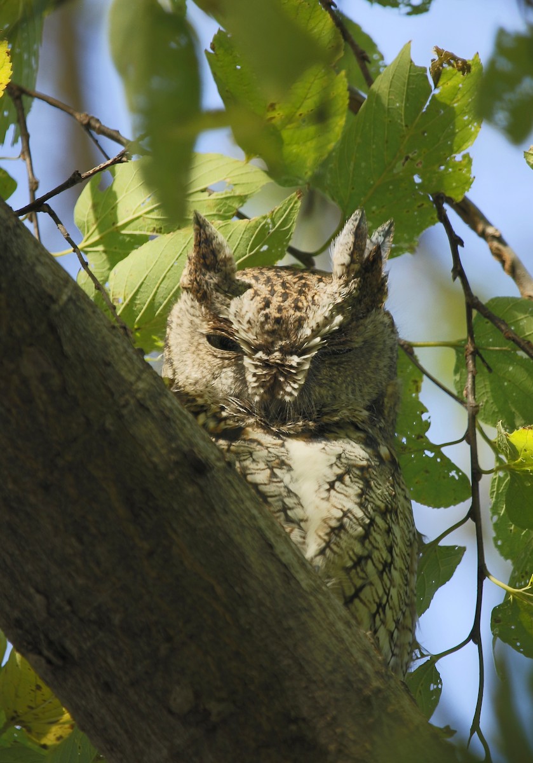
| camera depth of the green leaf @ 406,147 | 37 centimeters |
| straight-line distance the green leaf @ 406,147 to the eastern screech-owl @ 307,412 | 9 centimeters |
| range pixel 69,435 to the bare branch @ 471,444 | 15 centimeters |
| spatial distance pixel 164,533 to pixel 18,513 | 3 centimeters |
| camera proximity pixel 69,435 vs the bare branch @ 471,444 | pixel 69,435 |
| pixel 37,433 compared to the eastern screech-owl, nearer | pixel 37,433 |
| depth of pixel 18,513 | 26 centimeters |
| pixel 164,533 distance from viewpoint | 26 centimeters |
